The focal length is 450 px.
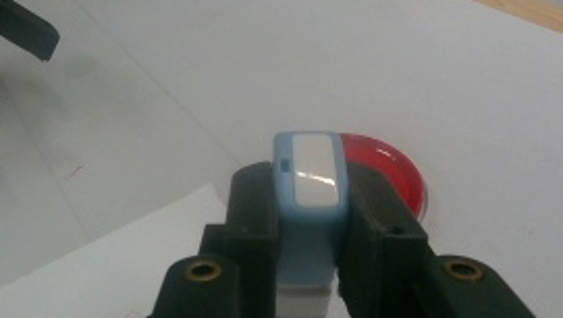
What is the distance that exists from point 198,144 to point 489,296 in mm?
230

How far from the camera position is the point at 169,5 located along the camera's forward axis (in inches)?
16.60

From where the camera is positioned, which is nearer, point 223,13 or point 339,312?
point 339,312

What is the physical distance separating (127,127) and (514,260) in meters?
0.23

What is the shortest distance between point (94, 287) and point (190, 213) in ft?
0.19

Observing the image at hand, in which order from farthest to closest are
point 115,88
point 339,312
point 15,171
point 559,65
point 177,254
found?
point 559,65
point 115,88
point 15,171
point 177,254
point 339,312

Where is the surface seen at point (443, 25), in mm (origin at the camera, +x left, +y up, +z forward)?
(-137, 112, 391)

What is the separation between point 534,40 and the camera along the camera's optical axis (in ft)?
1.22

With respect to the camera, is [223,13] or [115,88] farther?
[223,13]

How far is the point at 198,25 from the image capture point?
1.287 feet

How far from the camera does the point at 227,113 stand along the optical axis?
301 mm

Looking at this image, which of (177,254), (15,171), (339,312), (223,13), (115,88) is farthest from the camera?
(223,13)

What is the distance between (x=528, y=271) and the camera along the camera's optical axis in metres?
0.21

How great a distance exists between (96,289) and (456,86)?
0.871ft

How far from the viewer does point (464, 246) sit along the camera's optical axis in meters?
0.22

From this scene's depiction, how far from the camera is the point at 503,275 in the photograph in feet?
0.69

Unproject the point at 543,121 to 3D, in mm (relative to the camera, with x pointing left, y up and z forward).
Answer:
(-167, 24, 295)

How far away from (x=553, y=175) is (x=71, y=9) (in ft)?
1.35

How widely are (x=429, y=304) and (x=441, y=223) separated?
0.17 m

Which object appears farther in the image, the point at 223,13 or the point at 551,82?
the point at 223,13

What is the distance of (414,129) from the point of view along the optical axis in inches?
11.33

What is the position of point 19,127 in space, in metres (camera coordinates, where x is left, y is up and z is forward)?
(0.172, 0.020, 0.289)

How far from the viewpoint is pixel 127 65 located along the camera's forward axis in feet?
1.13
